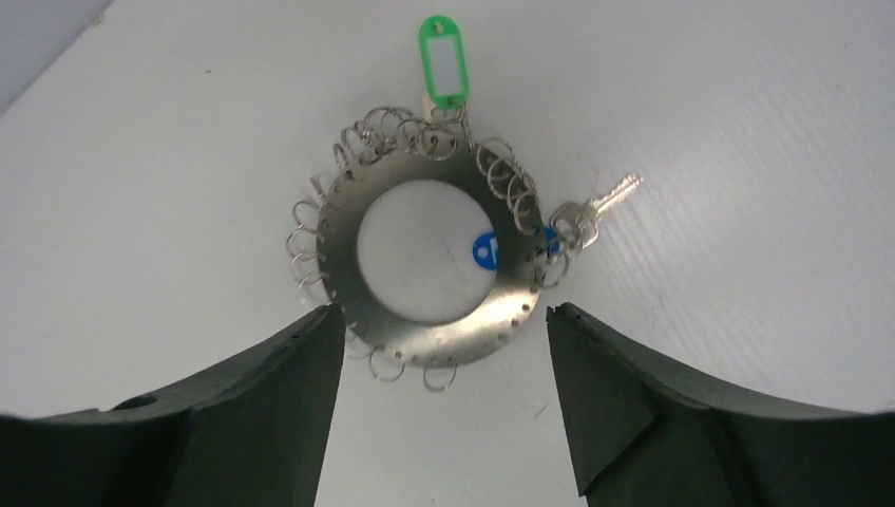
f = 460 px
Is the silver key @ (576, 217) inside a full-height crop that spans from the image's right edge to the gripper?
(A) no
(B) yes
B
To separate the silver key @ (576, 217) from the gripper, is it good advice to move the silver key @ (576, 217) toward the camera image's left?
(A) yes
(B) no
B
